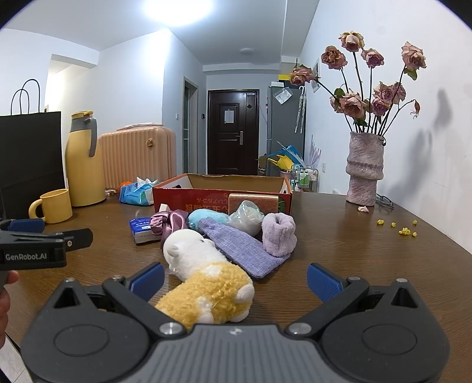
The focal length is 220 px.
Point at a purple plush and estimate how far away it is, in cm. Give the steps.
Position in the image: (279, 239)
Edges: (262, 235), (294, 233)
Size in pixels = √((294 − 262)² + (235 − 233)²) = 32 px
Physical size ≈ 4.9 cm
Depth = focal length × physical size / size in pixels = 220 × 4.9 / 32 = 33.7 cm
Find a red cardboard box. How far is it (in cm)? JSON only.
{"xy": [189, 193], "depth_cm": 48.7}
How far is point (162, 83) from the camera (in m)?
2.51
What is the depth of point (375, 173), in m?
0.59
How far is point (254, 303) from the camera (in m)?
0.24
